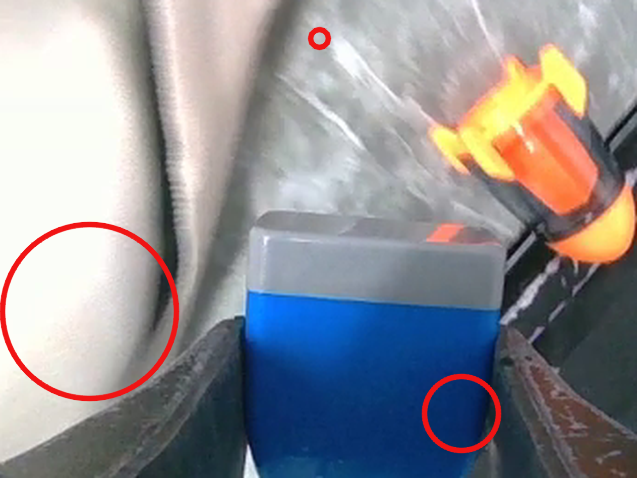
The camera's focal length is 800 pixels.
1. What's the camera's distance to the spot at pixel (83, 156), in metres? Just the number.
0.172
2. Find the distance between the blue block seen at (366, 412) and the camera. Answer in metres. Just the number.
0.138
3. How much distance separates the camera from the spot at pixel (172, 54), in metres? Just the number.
0.162
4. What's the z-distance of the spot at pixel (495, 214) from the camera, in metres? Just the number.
0.196
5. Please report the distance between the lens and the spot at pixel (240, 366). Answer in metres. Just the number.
0.132
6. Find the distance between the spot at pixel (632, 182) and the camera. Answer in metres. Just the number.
0.194
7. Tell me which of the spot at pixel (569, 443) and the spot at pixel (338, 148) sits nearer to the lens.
spot at pixel (569, 443)
